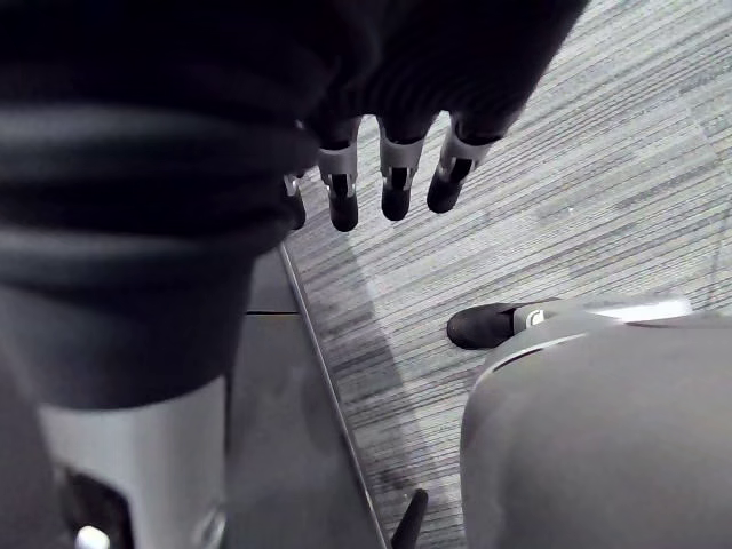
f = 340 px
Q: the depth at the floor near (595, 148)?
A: 56.4 cm.
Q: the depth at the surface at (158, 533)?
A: 7.1 cm.
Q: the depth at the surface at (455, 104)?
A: 8.8 cm.
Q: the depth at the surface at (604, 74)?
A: 56.2 cm.
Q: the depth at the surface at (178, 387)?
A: 6.4 cm.
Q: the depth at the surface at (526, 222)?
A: 59.5 cm.
